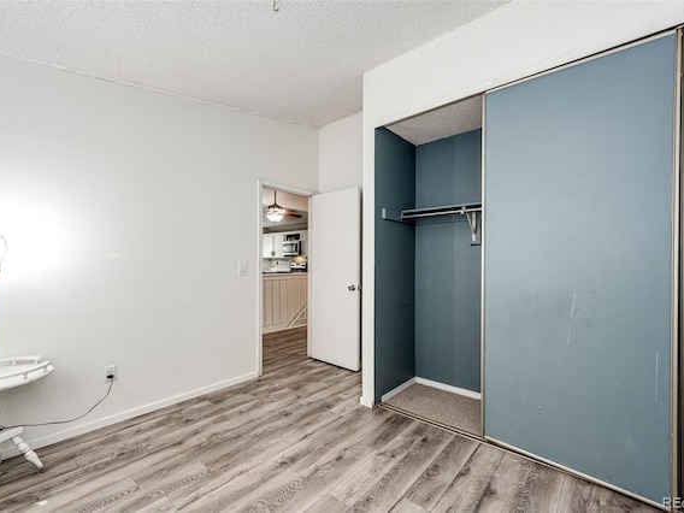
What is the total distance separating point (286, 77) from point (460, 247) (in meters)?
2.14

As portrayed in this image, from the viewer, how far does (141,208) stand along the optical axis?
9.36 feet

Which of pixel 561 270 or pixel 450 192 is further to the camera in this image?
pixel 450 192

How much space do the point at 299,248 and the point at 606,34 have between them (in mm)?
7187

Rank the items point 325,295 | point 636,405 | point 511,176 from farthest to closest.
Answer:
point 325,295 → point 511,176 → point 636,405

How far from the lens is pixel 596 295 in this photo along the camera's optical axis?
172 cm

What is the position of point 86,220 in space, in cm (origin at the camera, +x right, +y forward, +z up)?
(-196, 260, 27)

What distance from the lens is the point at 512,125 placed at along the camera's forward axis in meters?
2.01

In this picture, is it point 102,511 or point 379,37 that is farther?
point 379,37

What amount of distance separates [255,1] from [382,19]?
2.62 ft

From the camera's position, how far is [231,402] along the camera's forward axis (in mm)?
2942

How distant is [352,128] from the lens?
3.78m

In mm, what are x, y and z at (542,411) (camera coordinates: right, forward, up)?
(1205, 1910, -927)

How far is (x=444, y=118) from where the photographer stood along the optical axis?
8.56ft

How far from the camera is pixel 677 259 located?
4.89 ft

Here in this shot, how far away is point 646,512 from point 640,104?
2007 millimetres

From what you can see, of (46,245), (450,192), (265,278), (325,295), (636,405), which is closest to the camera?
(636,405)

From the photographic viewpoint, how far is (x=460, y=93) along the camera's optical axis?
7.31 ft

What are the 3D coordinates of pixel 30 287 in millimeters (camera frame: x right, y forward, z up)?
(-2160, 2374, -215)

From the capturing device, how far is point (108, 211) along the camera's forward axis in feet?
8.85

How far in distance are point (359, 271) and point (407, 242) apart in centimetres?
70

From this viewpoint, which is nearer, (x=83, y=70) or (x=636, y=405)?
(x=636, y=405)

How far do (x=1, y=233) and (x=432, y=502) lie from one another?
123 inches
